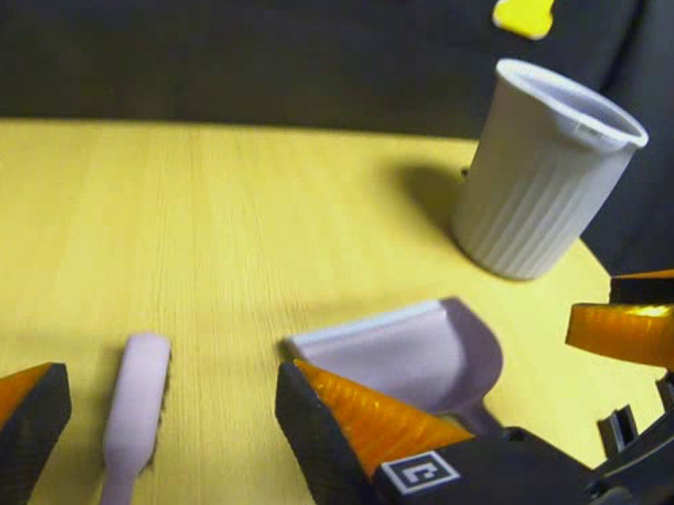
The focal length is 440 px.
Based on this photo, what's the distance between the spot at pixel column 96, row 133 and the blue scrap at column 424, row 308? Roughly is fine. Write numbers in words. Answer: Blue scrap not visible
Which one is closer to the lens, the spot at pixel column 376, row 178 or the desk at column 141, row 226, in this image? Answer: The desk at column 141, row 226
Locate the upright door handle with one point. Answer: Can't see any upright door handle
